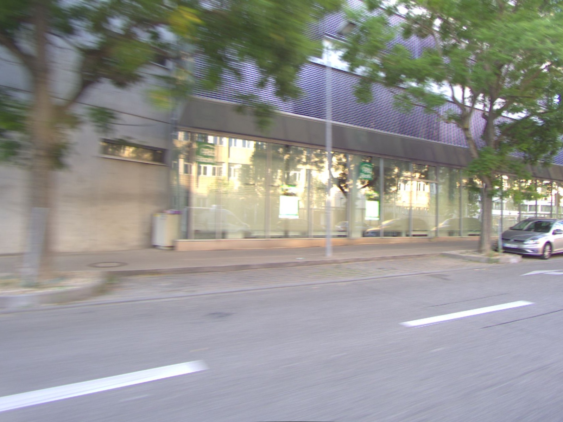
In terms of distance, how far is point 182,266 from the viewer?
843 centimetres

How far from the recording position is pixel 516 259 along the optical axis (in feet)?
37.4

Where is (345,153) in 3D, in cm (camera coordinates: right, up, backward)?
(271, 231, -1443)

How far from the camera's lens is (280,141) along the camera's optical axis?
43.0 feet

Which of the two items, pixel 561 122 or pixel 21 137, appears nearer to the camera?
pixel 21 137

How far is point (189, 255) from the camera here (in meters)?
9.88

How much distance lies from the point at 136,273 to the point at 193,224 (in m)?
3.64

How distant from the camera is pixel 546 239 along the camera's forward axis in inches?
487

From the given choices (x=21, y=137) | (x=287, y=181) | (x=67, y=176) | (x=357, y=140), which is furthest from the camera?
(x=287, y=181)

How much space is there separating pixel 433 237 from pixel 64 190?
15276 millimetres

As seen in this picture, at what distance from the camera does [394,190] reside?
54.6ft

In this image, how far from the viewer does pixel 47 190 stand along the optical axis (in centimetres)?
634

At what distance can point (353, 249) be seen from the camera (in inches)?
475

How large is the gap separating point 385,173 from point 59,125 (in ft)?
46.9

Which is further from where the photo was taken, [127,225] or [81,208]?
[127,225]

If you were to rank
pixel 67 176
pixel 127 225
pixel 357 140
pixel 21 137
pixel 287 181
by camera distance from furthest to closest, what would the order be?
1. pixel 287 181
2. pixel 357 140
3. pixel 127 225
4. pixel 67 176
5. pixel 21 137

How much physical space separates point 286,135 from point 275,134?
41cm

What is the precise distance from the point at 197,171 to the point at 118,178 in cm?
291

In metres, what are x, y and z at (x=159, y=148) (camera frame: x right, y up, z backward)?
(-4.18, 2.08, -12.15)

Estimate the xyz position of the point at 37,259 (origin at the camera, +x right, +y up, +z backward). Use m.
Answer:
(-4.21, -0.81, -6.21)

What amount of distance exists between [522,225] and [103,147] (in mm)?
17050

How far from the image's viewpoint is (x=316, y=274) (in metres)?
8.40

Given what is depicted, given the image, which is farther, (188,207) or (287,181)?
(287,181)
